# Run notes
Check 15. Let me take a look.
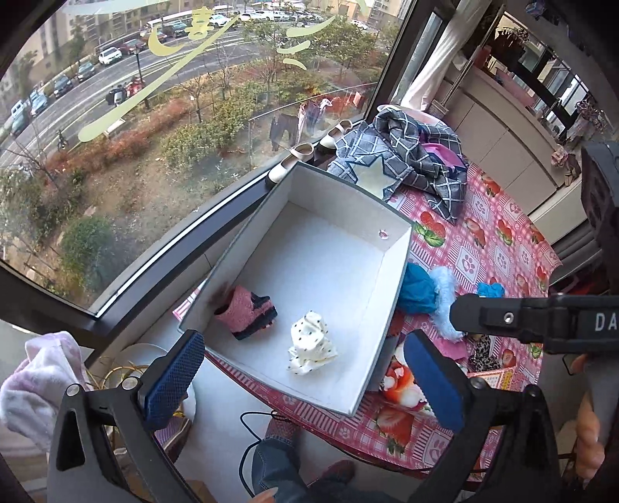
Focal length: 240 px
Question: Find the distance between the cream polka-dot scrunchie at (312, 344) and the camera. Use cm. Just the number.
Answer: 25.0

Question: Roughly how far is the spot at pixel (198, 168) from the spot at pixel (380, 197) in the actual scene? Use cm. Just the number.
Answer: 50.7

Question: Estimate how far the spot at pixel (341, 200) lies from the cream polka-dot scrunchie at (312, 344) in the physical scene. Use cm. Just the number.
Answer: 22.4

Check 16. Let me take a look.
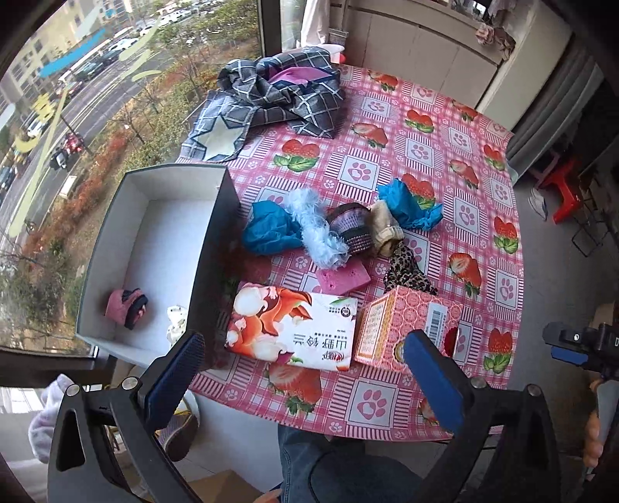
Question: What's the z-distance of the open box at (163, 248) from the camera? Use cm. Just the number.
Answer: 35.7

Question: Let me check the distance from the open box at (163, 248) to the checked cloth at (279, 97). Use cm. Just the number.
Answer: 37.0

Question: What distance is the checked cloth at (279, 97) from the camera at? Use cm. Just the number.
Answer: 39.9

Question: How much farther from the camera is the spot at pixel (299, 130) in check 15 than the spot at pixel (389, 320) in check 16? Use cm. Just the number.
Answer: 67.2

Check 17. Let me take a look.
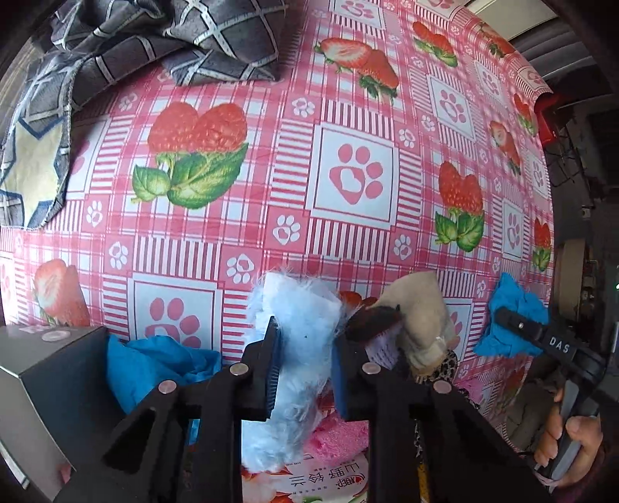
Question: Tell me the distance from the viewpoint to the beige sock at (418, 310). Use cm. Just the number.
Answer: 14.5

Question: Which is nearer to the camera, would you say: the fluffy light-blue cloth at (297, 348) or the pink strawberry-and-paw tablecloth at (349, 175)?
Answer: fluffy light-blue cloth

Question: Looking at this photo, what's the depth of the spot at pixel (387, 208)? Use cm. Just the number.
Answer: 17.1

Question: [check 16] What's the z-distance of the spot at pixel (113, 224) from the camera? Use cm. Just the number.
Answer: 29.3

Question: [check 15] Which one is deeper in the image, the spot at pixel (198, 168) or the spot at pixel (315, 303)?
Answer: spot at pixel (198, 168)

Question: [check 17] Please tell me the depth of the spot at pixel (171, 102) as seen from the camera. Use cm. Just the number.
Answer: 12.9

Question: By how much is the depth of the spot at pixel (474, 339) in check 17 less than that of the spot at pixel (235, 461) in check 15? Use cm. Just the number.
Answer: 40.1

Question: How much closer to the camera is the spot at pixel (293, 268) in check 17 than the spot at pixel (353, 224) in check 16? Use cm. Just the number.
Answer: 16.4

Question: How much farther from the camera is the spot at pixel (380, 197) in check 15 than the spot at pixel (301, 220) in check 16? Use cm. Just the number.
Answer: 12.6

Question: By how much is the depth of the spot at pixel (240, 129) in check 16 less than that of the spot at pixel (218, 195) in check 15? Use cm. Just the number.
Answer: 36.1

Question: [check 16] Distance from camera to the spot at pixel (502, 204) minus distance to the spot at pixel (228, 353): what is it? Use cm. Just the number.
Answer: 9.0

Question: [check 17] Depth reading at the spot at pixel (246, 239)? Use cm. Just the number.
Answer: 15.1

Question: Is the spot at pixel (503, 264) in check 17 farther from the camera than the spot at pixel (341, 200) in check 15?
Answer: No.

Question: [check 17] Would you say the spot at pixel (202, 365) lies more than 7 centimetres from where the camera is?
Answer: Yes.

